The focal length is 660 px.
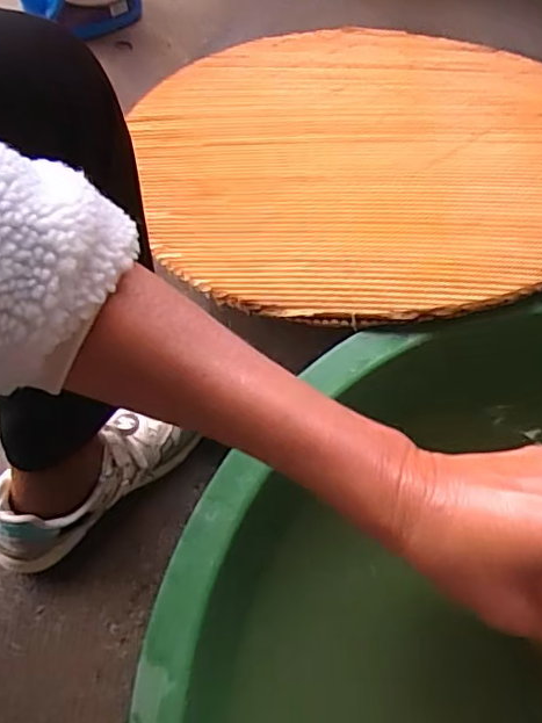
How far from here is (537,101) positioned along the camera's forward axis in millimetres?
827

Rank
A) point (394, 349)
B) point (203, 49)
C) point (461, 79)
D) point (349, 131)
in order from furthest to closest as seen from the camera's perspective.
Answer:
point (203, 49), point (461, 79), point (349, 131), point (394, 349)

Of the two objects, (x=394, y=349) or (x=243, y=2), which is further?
(x=243, y=2)

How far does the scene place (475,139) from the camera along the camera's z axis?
2.544 feet

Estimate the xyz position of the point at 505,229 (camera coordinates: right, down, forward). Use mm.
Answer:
(240, -135, 654)

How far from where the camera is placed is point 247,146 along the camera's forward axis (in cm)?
80.4

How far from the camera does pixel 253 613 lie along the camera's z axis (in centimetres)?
71.2

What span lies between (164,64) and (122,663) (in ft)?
2.830

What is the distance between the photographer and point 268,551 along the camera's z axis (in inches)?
27.51

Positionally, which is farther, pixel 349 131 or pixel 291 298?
pixel 349 131

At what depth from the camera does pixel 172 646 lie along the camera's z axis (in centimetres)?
49.5

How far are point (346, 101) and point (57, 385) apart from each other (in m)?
0.668

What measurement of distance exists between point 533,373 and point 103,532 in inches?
19.04

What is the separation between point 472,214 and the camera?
0.673m

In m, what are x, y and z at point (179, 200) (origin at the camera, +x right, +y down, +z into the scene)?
(-0.104, -0.184, 0.741)

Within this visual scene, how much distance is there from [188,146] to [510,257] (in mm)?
419

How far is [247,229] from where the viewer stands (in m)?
0.700

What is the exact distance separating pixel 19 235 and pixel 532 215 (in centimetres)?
55.6

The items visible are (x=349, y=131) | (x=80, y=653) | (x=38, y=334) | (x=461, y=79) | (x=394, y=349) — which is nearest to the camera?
(x=38, y=334)

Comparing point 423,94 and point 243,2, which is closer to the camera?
point 423,94

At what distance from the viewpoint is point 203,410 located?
0.985ft

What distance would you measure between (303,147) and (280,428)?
1.901 ft

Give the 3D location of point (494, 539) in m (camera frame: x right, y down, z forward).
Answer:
(0.090, 0.070, 0.266)
